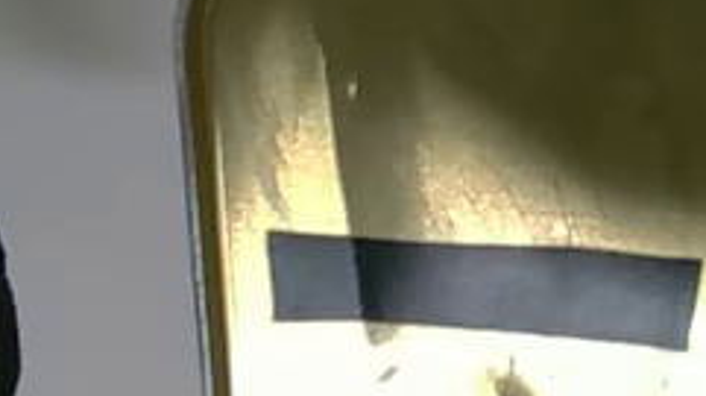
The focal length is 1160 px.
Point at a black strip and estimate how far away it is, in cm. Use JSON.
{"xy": [581, 294], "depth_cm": 11.3}
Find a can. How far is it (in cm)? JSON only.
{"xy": [481, 89], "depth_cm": 10.7}
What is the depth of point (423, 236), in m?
0.11
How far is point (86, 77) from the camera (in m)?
0.16
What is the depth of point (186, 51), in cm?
10.9
